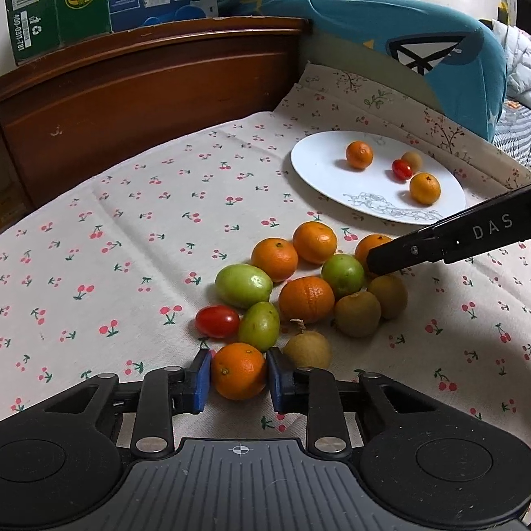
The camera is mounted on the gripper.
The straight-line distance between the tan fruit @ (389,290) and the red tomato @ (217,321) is 4in.
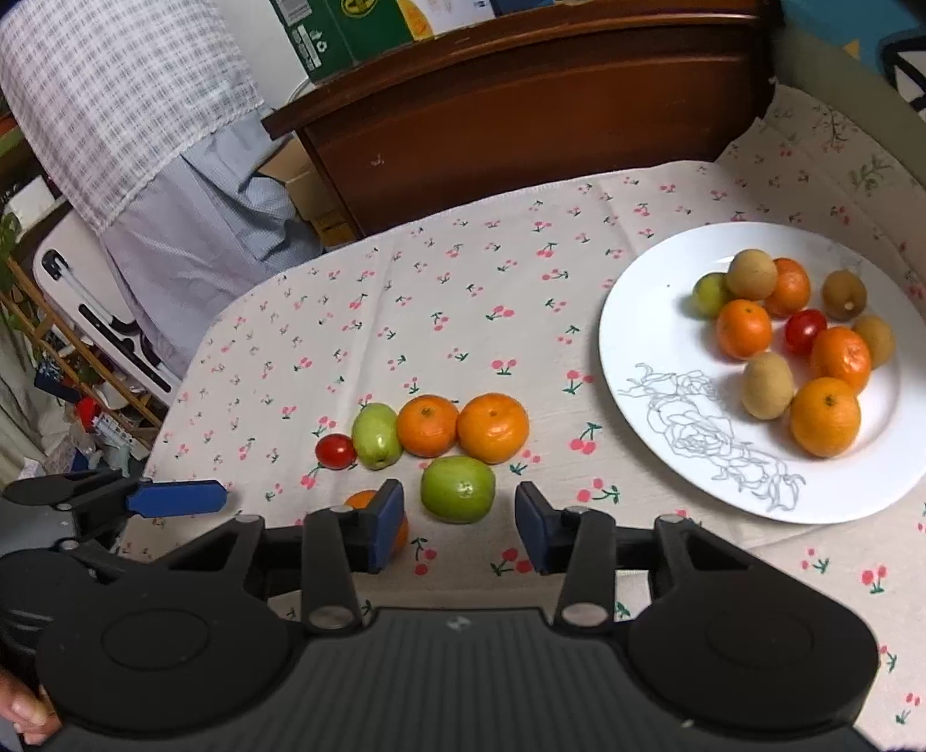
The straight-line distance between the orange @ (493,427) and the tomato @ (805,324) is 6in.
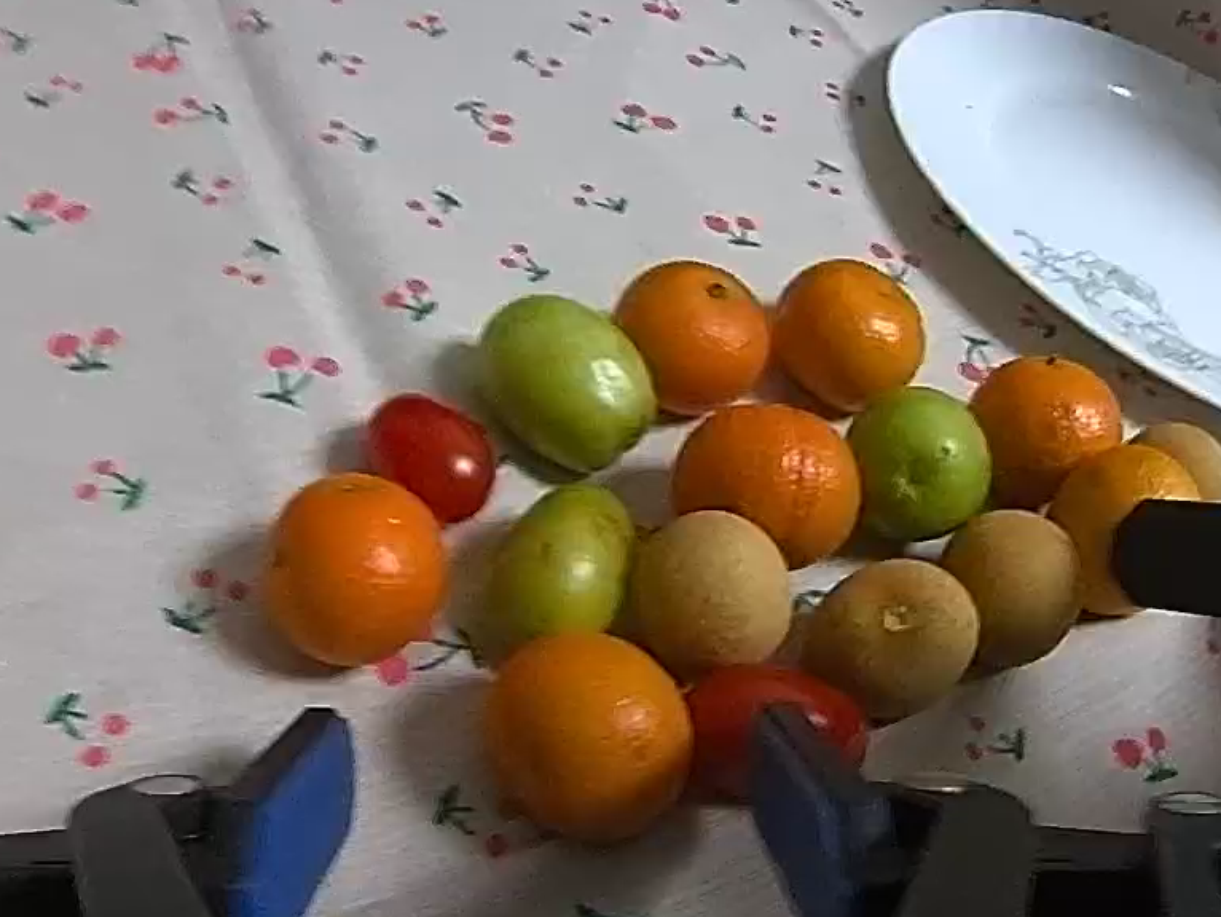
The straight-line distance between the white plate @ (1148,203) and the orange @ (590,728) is 11in.
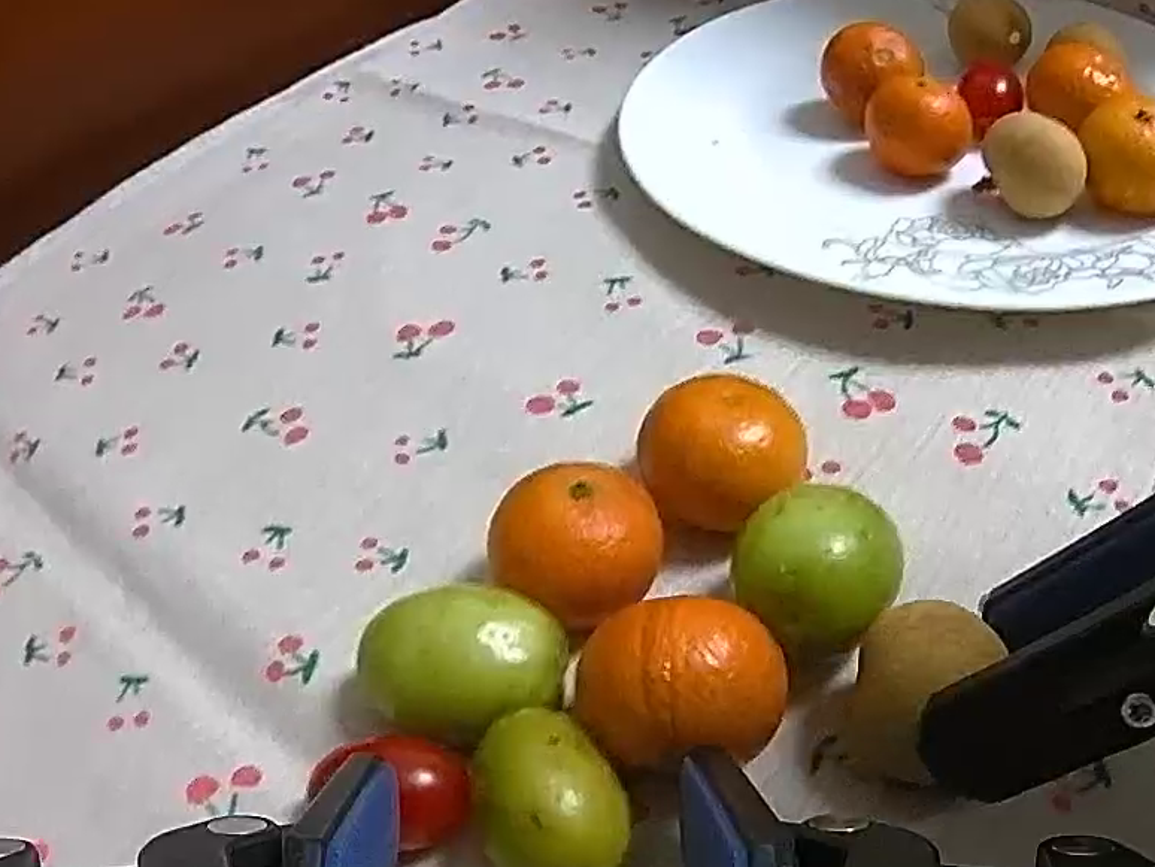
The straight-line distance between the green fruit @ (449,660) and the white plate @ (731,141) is 8in.
